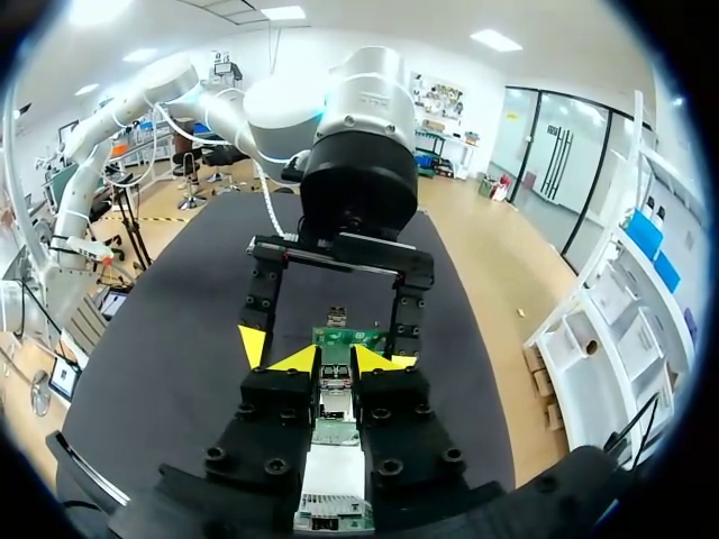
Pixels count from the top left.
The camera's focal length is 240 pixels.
What's the distance to the surface at [256, 210] from the camera position? Round it. Write numbers in words. -> Sixty-one centimetres.
So how far away from us is the surface at [390, 335] in this picture? Round it. Write numbers in words. -> Seventeen centimetres.
Let me know whether the surface at [166, 200] is farther from the camera than 400 centimetres. (Y/N) -> N.
Is the surface at [513, 127] less than 550 centimetres from the camera? (Y/N) -> Y.
How far off is the surface at [287, 403] from whoever took this picture? Round it. Write numbers in words. -> Seven centimetres.
how far the surface at [256, 210] from the surface at [166, 200]
Round it. Write numbers in words. -> Two hundred seventy-two centimetres.
